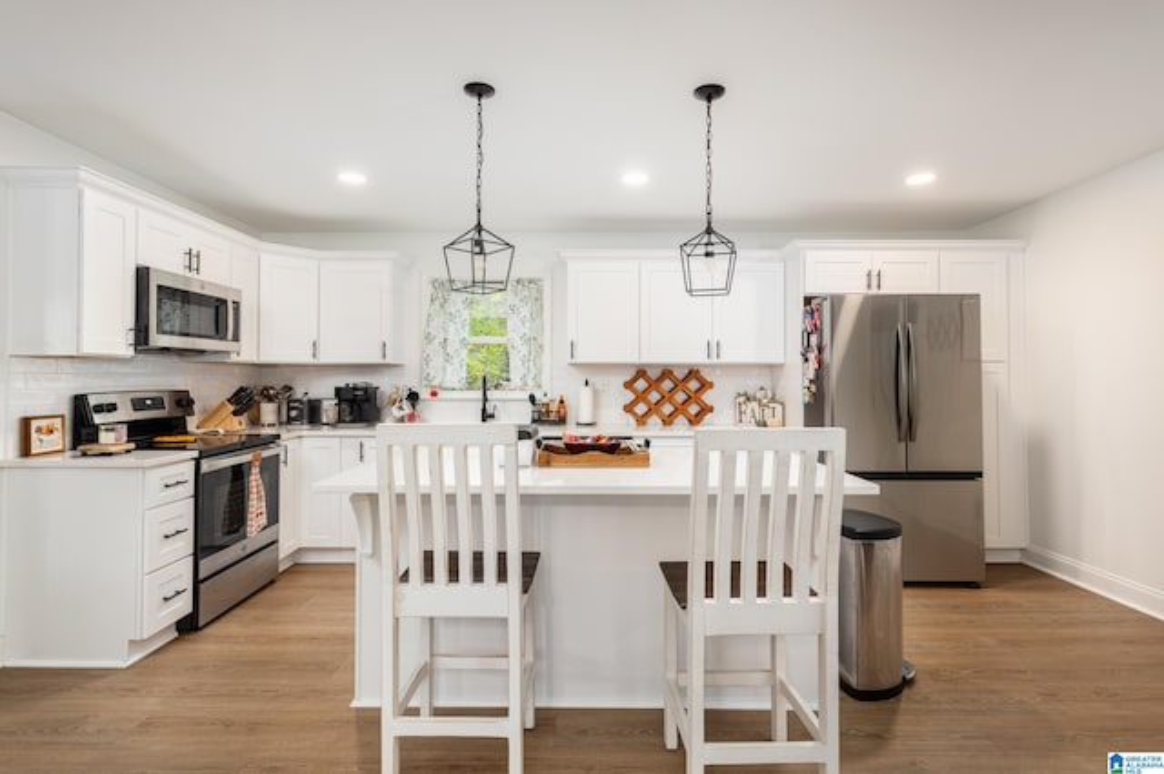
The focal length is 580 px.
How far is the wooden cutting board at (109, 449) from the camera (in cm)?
279.7
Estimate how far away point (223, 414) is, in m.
3.949
